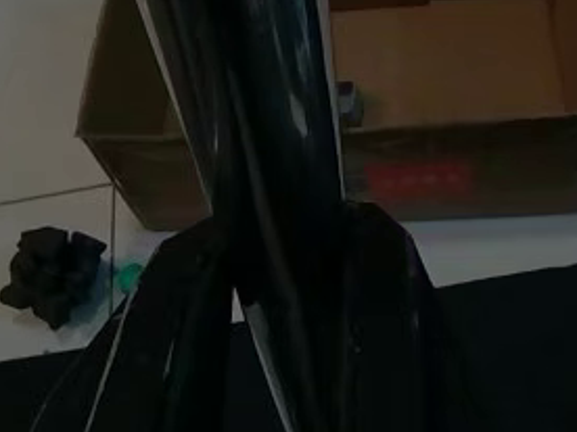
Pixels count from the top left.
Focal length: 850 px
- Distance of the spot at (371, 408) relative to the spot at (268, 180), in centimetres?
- 2.6 centimetres
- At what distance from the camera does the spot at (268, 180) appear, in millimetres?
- 85 millimetres
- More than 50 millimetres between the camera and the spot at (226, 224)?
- Yes
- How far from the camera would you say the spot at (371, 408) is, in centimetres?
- 6.9 centimetres
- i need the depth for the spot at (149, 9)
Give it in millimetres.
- 77 millimetres
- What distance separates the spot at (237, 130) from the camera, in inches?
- 3.2 inches
